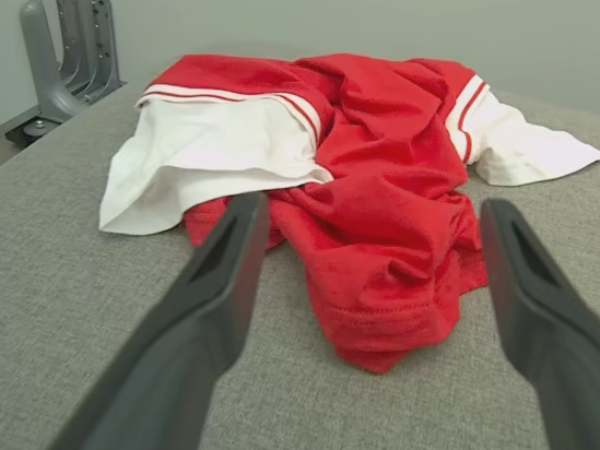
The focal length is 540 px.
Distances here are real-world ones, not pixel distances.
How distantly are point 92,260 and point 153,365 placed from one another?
206 millimetres

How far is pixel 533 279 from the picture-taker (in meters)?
0.078

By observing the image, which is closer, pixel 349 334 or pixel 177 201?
pixel 349 334

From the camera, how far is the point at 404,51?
29.86 inches

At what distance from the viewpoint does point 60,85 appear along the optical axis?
2.772ft

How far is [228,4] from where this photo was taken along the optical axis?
2.653ft

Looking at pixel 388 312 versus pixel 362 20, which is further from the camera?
pixel 362 20

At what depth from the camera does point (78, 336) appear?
23.0 cm

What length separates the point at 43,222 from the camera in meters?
0.283

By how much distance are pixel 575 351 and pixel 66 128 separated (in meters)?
0.376

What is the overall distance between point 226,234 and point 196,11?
2.720ft

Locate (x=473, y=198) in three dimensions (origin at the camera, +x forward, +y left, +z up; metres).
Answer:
(0.307, -0.103, 0.016)

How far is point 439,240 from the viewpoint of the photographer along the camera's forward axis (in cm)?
21.4

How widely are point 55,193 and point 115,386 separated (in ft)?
0.857

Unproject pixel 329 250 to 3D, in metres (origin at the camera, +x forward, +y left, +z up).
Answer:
(0.217, -0.012, -0.010)

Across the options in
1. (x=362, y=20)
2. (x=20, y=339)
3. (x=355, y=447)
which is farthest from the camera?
(x=362, y=20)

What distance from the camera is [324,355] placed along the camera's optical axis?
0.739 feet

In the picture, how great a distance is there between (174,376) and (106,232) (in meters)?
0.210

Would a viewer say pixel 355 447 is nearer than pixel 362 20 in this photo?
Yes

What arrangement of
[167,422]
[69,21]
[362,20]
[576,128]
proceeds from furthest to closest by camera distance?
[69,21]
[362,20]
[576,128]
[167,422]

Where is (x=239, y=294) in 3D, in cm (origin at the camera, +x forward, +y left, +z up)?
(8.5, 0.9, -1.1)

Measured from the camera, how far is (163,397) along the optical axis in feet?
0.225

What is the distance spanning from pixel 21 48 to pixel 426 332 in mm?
793
